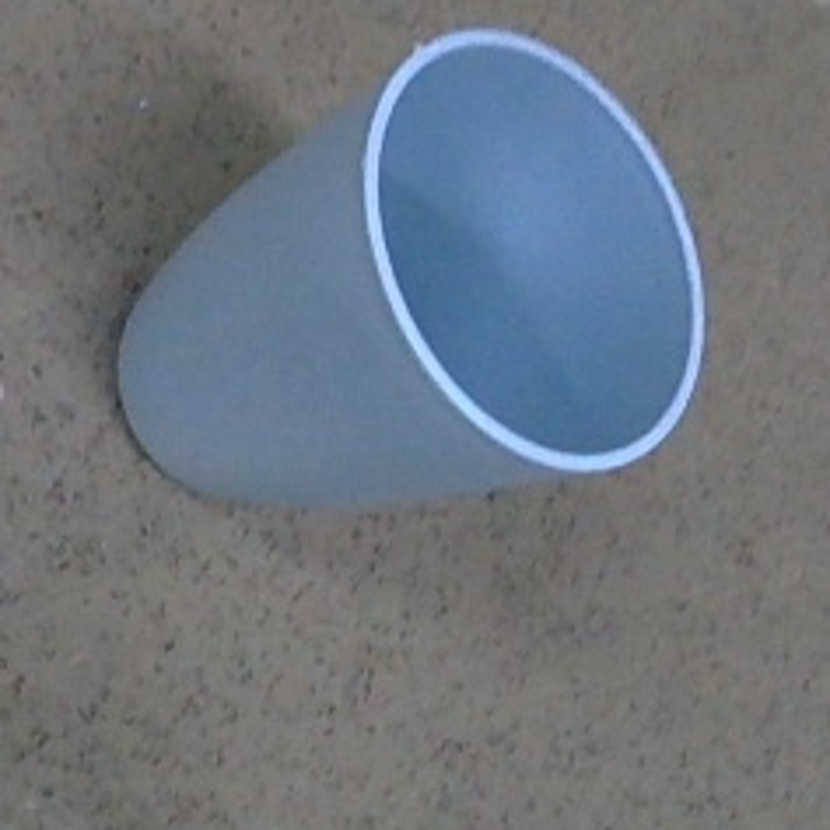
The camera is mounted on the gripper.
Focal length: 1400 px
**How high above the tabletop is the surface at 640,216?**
Its height is 0.100 m.

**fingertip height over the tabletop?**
The tips are 0.179 m up.

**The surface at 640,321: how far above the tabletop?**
It's 0.095 m up.

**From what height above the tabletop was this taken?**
The camera is at 0.259 m.

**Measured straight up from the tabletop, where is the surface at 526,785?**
It's 0.000 m up.

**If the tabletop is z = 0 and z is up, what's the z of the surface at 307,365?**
Its height is 0.079 m.

